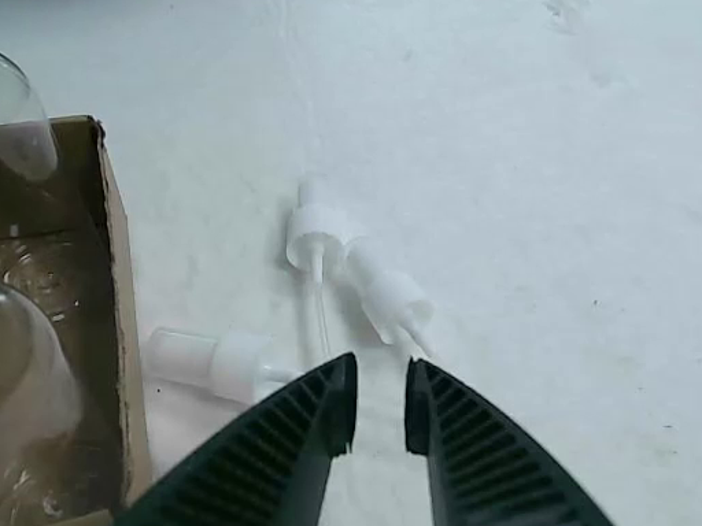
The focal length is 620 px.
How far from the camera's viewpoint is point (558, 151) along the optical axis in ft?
1.057

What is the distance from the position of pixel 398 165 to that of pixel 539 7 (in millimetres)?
194

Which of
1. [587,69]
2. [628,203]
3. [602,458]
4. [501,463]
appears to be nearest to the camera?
[501,463]

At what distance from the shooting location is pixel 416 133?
0.327 metres

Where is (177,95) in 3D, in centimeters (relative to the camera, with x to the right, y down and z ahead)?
(-9.1, -8.9, 33.8)

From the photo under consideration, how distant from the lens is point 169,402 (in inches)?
8.81

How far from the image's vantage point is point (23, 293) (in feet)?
0.809

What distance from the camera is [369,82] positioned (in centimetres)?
35.4

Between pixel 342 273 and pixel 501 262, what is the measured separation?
0.235ft

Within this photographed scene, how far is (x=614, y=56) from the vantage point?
38.2 cm

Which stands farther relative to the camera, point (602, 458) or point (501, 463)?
point (602, 458)

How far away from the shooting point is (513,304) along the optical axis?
0.257m

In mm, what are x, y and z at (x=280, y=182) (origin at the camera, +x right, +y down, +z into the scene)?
(-33, -38, 299)

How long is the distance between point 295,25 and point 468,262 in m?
0.205

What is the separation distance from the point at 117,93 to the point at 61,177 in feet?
0.368

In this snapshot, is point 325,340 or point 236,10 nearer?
point 325,340

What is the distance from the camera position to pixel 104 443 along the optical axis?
8.27 inches
